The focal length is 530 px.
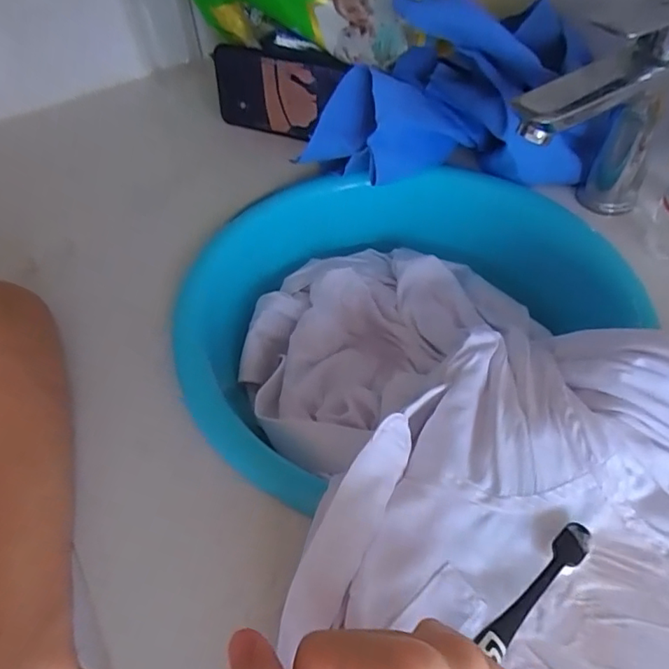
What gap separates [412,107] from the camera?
44.7cm

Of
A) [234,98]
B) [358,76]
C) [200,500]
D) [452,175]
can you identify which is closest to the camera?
[200,500]

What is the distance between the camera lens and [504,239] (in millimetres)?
482

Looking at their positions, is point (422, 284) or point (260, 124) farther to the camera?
point (260, 124)

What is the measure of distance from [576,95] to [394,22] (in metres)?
0.23

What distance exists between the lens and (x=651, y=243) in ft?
1.41

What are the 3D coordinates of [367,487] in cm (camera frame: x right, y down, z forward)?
(1.7, 8.1, 28.1)

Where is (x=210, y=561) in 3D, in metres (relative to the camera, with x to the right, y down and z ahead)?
(-0.068, 0.125, 0.293)

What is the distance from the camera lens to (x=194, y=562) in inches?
11.54

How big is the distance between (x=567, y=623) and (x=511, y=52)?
0.38m

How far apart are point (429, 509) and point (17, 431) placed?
0.23 meters

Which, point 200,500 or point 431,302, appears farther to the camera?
point 431,302

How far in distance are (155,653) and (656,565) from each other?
0.853 ft

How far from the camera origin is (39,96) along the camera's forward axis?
2.136 feet

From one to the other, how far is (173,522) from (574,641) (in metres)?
0.22

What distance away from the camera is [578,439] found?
0.981 feet

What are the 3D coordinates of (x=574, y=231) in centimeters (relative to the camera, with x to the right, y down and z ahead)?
(19.8, -8.4, 43.8)

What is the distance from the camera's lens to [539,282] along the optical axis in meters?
0.47

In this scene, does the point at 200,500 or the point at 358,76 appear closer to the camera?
the point at 200,500

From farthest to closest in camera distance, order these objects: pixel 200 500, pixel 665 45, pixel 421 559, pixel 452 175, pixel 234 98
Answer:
pixel 234 98 → pixel 452 175 → pixel 665 45 → pixel 200 500 → pixel 421 559

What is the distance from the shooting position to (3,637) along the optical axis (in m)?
0.25

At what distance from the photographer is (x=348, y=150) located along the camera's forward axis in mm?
464

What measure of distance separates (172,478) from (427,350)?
21.2 cm
